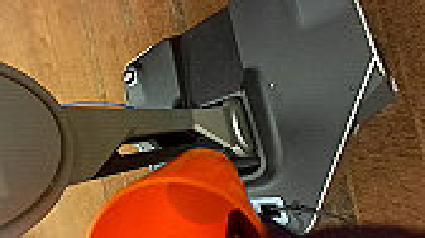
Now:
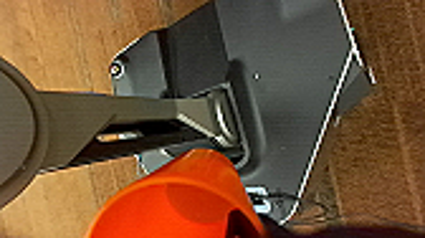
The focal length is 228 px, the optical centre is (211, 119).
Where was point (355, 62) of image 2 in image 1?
[377, 72]
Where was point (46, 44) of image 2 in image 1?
[61, 51]
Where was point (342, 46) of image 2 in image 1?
[363, 54]
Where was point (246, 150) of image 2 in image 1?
[262, 160]
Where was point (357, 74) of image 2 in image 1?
[379, 84]
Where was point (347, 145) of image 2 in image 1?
[366, 154]
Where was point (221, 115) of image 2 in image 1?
[236, 123]
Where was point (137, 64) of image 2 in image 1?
[150, 71]
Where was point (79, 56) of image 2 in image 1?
[92, 62]
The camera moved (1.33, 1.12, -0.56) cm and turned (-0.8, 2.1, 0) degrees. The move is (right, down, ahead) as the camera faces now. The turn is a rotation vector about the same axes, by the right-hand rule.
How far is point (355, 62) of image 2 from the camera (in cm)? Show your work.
Same point in image 1: (377, 72)
Lens distortion: small
Without the rotation = (377, 72) rotated by (0.8, -2.1, 0) degrees = (365, 70)
Shift in x = 365 - 355 = 10 px
Pixels from centre = 365 - 211 = 154 px
Depth = (focal length * move right - pixels from centre * move ahead) / shift = (228 * 1.33 - 154 * (-0.56)) / 10 = (303.24 - (-86.24)) / 10 = 389.48 / 10 = 38.9 cm
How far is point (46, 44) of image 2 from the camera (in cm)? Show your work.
Same point in image 1: (61, 51)
Lens distortion: small
Without the rotation = (61, 51) rotated by (0.8, -2.1, 0) degrees = (48, 46)
Shift in x = 48 - 46 = 2 px, too small to triangulate
Depth by eye ~ 143.0 cm
